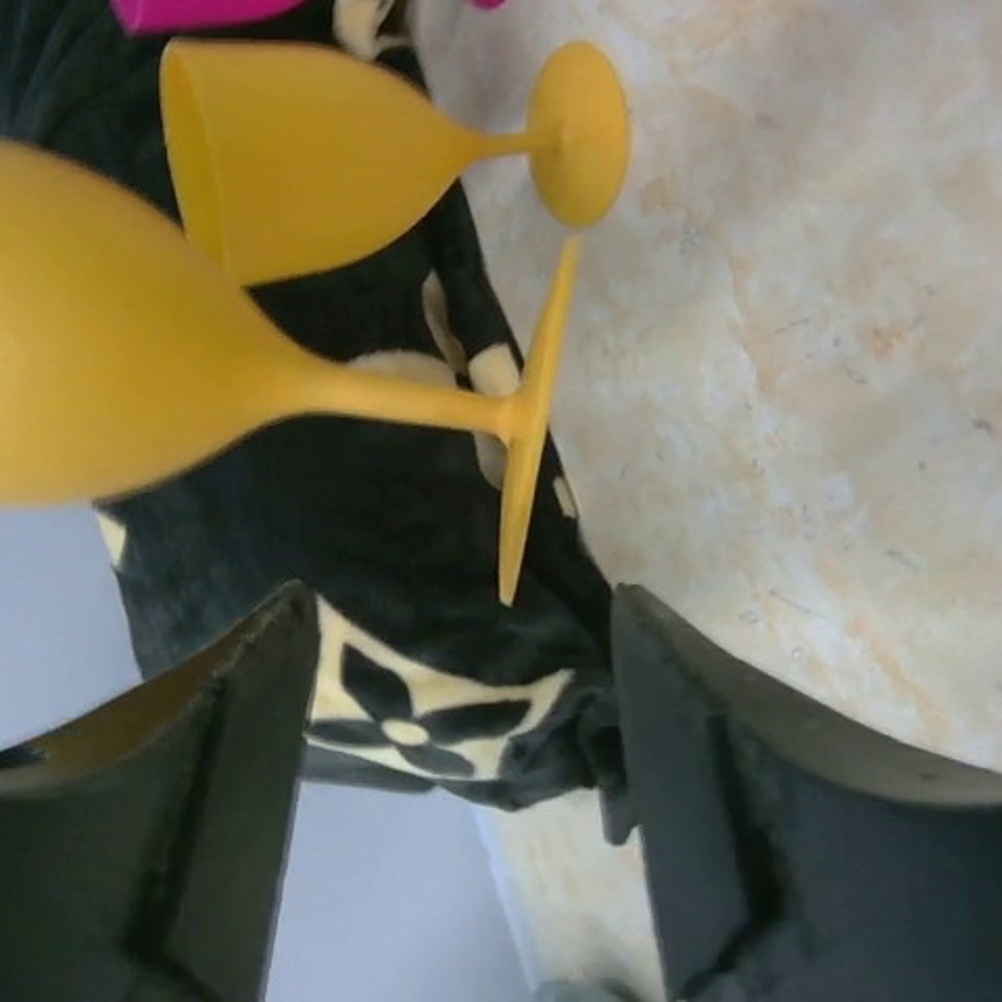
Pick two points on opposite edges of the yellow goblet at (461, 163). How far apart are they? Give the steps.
Actual size ≈ 18.4 cm
Edge pixels: (169, 162), (624, 165)
Size in pixels = sqrt((624 - 169)^2 + (165 - 162)^2) = 455 px
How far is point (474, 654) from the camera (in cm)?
40.3
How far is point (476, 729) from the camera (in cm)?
40.1
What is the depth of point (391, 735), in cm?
41.5
